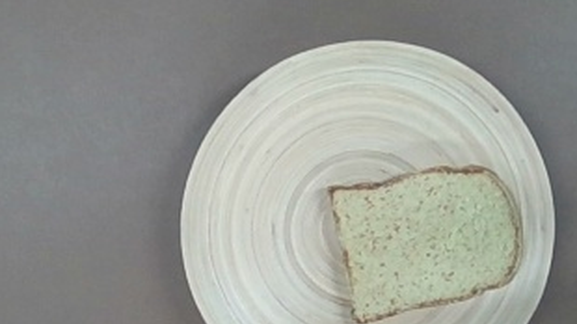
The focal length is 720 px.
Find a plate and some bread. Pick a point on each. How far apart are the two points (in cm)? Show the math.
Plate: at (348, 112), depth ≈ 58.9 cm
Bread: at (429, 237), depth ≈ 58.5 cm
Offset across the image ≈ 12.0 cm
Depth offset = 58.9 - 58.5 = 0.4 cm
Distance = √(offset across the image² + depth offset²) = √(12.0² + 0.4²) = 12.0 cm
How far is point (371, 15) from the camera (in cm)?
60.5
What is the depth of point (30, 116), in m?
0.621
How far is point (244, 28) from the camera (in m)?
0.609
